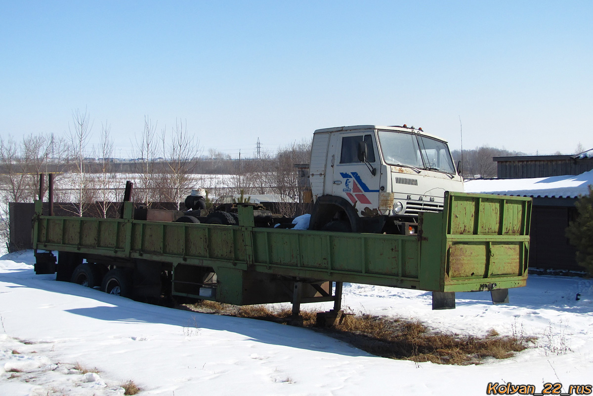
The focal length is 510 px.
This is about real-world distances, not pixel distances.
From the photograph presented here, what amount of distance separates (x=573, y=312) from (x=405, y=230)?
19.3 ft

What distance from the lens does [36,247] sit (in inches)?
518

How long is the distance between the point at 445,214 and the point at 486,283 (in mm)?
1364

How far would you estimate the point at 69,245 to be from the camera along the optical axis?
12.4 m

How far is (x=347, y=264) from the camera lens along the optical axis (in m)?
7.48

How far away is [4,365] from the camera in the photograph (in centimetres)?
527

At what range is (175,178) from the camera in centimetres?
2369

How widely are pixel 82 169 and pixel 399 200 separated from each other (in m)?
18.9

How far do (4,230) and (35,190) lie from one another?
360 cm

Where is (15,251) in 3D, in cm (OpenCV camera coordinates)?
(-1390, 262, 2500)

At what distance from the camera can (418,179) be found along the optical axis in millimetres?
7844

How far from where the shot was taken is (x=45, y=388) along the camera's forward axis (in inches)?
183

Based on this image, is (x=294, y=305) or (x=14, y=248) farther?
(x=14, y=248)

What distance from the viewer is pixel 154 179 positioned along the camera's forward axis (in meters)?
24.0

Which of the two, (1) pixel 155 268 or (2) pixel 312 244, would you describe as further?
(1) pixel 155 268

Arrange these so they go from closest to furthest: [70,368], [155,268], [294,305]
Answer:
[70,368] → [294,305] → [155,268]

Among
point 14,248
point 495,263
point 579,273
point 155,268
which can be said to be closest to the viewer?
point 495,263

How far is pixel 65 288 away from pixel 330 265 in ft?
21.2

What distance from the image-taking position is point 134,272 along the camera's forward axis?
11.1 meters

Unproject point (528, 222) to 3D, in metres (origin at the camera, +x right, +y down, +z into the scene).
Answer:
(3.61, 0.37, 7.88)

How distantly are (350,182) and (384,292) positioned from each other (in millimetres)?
6103

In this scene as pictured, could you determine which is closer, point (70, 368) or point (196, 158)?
point (70, 368)

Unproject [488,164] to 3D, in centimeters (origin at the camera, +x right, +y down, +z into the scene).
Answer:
(2345, -407, 6184)
